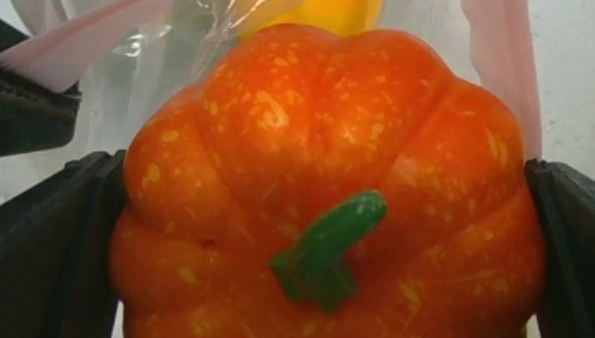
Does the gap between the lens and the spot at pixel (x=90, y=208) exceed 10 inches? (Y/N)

N

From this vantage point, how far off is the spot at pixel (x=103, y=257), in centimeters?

13.3 centimeters

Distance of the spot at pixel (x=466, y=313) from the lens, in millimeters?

113 millimeters

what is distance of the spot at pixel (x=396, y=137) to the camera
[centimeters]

10.9 centimeters

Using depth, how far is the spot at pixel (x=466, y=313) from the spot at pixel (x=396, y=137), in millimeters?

29 millimeters

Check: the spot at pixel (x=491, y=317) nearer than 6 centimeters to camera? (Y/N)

N

